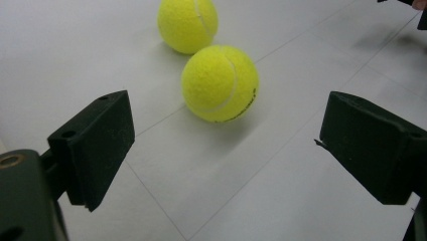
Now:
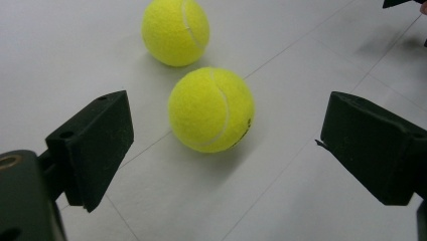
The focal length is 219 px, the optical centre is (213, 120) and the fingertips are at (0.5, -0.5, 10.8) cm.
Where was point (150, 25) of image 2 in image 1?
[165, 13]
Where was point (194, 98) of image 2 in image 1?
[206, 67]
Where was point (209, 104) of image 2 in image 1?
[219, 71]
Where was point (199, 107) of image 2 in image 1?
[210, 74]
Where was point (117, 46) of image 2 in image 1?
[134, 37]
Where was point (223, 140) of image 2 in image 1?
[231, 104]
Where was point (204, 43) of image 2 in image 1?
[213, 31]
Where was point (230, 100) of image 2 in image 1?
[237, 69]
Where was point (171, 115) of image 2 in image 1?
[185, 85]
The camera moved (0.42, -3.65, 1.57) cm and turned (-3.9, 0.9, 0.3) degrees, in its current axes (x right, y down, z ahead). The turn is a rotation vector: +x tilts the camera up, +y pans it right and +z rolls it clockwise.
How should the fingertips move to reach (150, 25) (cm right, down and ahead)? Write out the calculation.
In image 1: (165, 13)
Lens distortion: small
Corrected for the turn = (165, 13) rotated by (3.9, -0.9, -0.3) degrees = (159, -6)
Disparity in y = -6 − 25 = -31 px
Pixels from centre = -6 − 120 = -126 px
Depth = (focal length × move down − pixels from centre × move ahead) ÷ disparity = (219 × (-3.65) − (-126) × 1.57) ÷ (-31) = (-799.35 − (-197.82)) ÷ (-31) = -601.53 ÷ (-31) = 19.4 cm
Right of the camera = (x − centre x) × depth ÷ focal length = (150 − 213) × 19.4 ÷ 219 = -5.6 cm
Down from the camera = (y − centre y) × depth ÷ focal length = (25 − 120) × 19.4 ÷ 219 = -8.4 cm
From the fingertips = (right, down, depth) − fingertips = (-5.6, -8.4, 19.4) − (0.5, -0.5, 10.8) = (-6.1, -7.9, 8.6) cm
Between the fingers? no
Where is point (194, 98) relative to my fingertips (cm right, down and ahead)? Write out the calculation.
In image 1: (206, 67)
Lens distortion: small
Corrected for the turn = (206, 67) rotated by (3.9, -0.9, -0.3) degrees = (202, 51)
Disparity in y = 51 − 98 = -47 px
Pixels from centre = 51 − 120 = -69 px
Depth = (focal length × move down − pixels from centre × move ahead) ÷ disparity = (219 × (-3.65) − (-69) × 1.57) ÷ (-47) = (-799.35 − (-108.33)) ÷ (-47) = -691.02 ÷ (-47) = 14.7 cm
Right of the camera = (x − centre x) × depth ÷ focal length = (194 − 213) × 14.7 ÷ 219 = -1.3 cm
Down from the camera = (y − centre y) × depth ÷ focal length = (98 − 120) × 14.7 ÷ 219 = -1.5 cm
From the fingertips = (right, down, depth) − fingertips = (-1.3, -1.5, 14.7) − (0.5, -0.5, 10.8) = (-1.8, -1.0, 3.9) cm
Between the fingers? no
